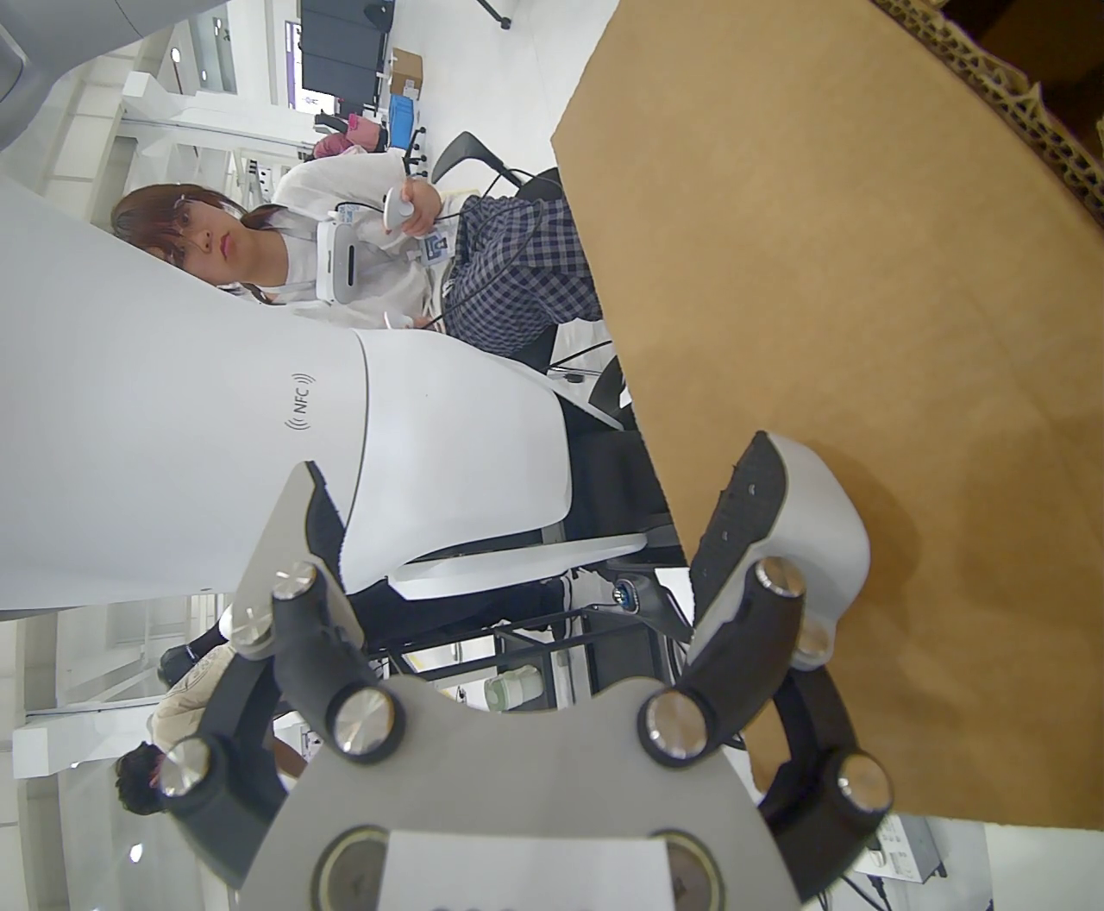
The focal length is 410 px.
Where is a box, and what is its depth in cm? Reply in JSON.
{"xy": [404, 65], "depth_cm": 341.0}
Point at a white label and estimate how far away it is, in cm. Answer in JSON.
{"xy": [431, 871], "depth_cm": 4.3}
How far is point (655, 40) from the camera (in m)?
0.15
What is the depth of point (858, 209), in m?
0.10
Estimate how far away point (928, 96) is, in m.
0.08
